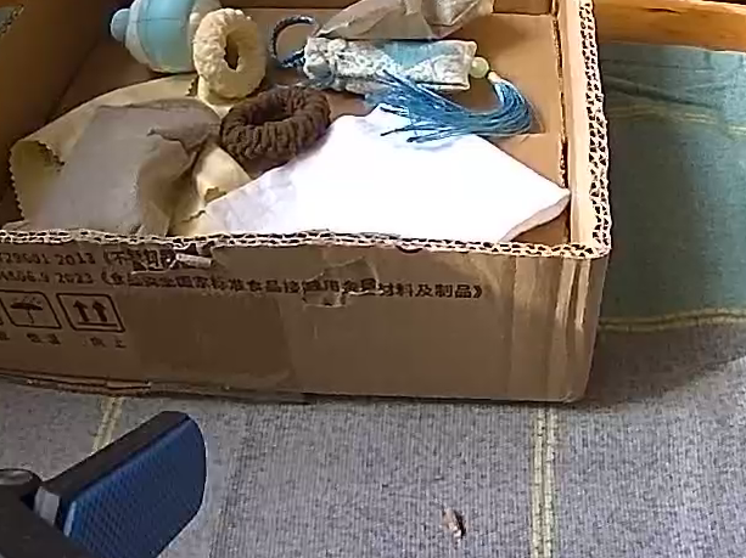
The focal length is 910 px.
Operator: How far off is the blue-white round toy at [167, 10] from the brown cardboard box at [391, 317]? A rough figure will do. Answer in a sentence.
Robot: It's about 206 mm.
Operator: Does the brown scrunchie measure wider than 75 mm across? (Y/N)
Robot: N.
Operator: Distance from camera: which is greater, the brown cardboard box or the blue-white round toy? Tell me briefly.
Robot: Farther: the blue-white round toy
